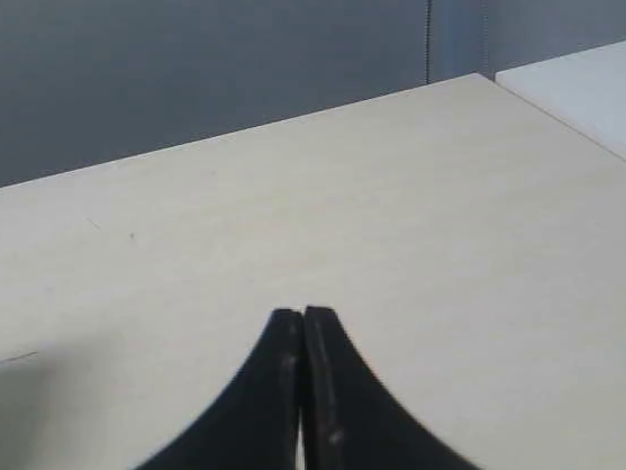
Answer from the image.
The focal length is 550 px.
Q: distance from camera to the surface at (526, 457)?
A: 11.6 in
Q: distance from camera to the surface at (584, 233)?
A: 16.8 in
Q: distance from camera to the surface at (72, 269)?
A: 19.1 in
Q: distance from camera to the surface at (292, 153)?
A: 23.6 in
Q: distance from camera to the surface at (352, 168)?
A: 21.9 in
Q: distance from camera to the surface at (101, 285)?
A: 18.2 in
